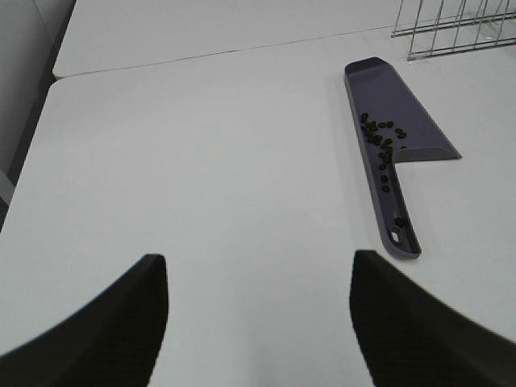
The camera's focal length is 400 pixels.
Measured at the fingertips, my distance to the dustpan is 17 inches.
